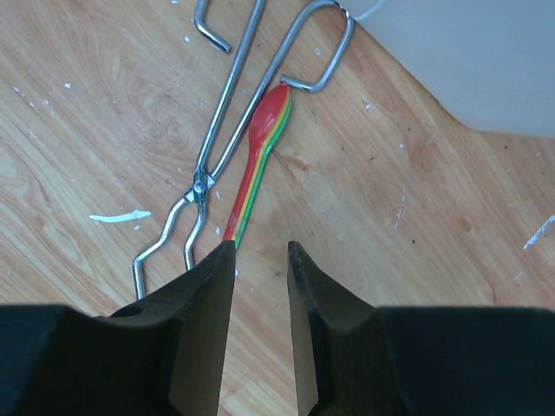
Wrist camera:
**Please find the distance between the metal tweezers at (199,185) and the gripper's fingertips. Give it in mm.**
59 millimeters

